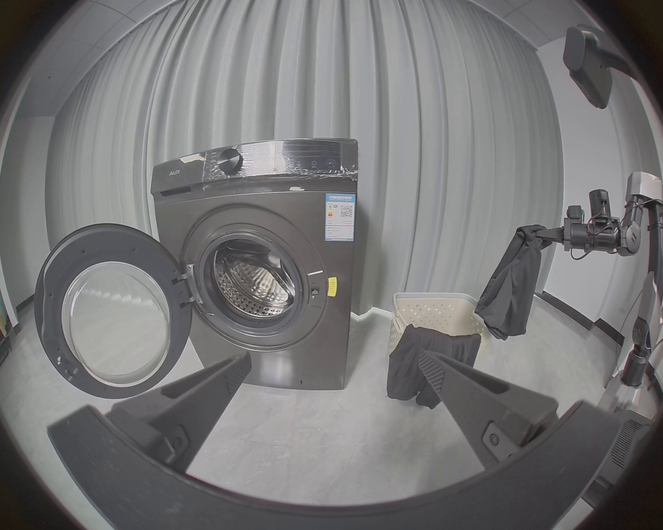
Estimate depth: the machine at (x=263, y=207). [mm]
about 400 millimetres

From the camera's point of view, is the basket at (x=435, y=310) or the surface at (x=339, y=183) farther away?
the basket at (x=435, y=310)

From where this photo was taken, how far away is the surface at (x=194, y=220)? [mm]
about 407 millimetres

